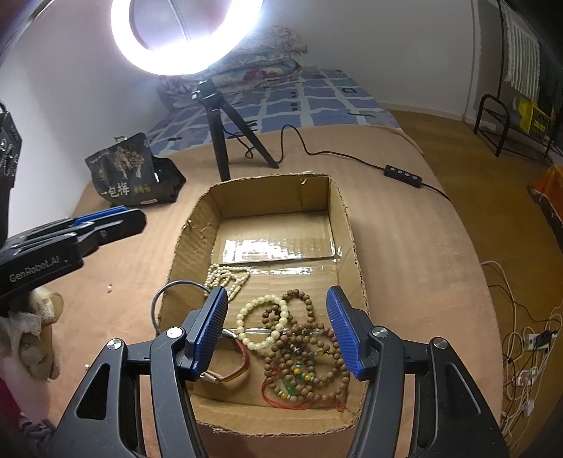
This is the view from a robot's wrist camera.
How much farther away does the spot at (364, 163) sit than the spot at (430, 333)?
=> 7.4 in
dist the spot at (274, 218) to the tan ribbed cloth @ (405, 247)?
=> 7.0 in
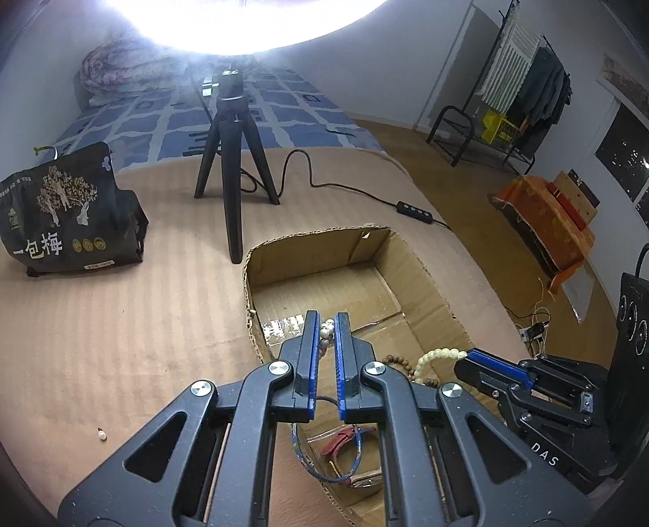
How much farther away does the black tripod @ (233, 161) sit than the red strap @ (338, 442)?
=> 2.7 in
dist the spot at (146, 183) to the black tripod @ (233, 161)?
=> 8.5 in
